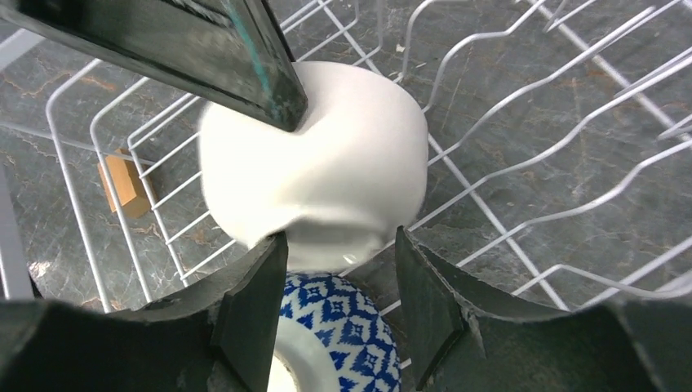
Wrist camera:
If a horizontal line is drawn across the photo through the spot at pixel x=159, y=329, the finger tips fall above it.
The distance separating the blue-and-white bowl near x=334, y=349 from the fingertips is 6 cm.
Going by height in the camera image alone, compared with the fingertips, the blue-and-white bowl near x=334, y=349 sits lower.
